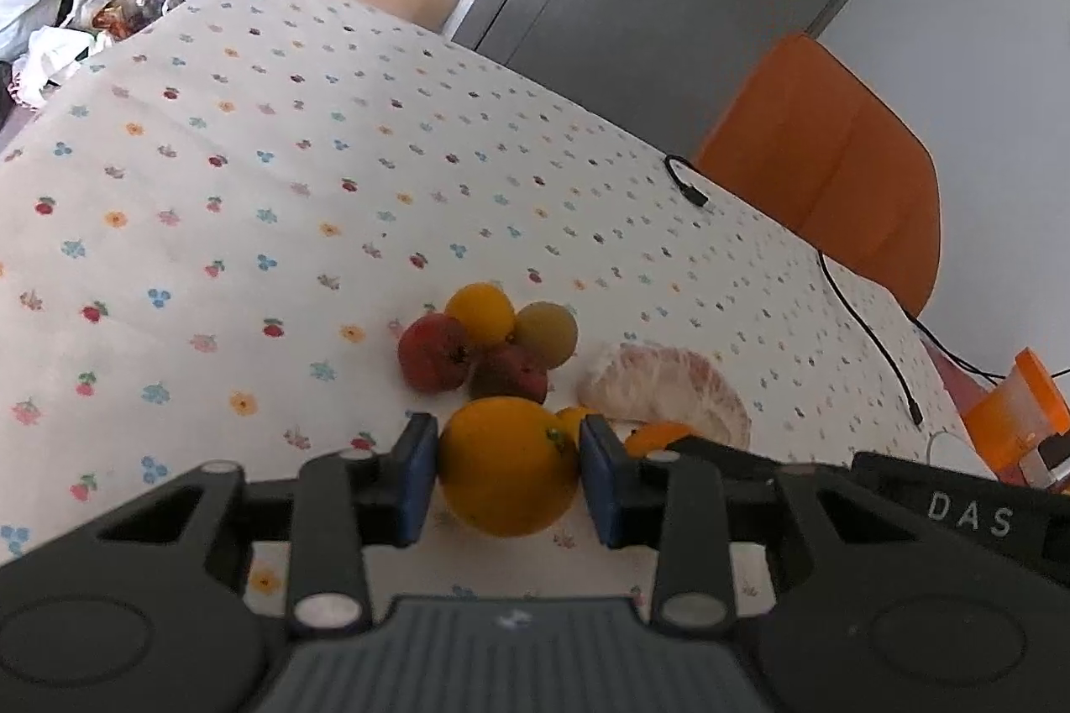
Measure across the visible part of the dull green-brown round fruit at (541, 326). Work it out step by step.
Actual span: about 2.6 cm
Endpoints: (521, 309), (574, 353)
Apparent span = sqrt((574 - 521)^2 + (353 - 309)^2) = 69 px
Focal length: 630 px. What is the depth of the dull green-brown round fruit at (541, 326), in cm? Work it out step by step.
Distance = focal length * actual span / apparent span = 630 * 2.6 / 69 = 23.7 cm
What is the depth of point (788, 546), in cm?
7.9
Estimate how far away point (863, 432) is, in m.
0.356
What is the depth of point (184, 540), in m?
0.068
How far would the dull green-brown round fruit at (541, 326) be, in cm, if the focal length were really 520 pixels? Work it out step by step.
Distance = focal length * actual span / apparent span = 520 * 2.6 / 69 = 19.6 cm
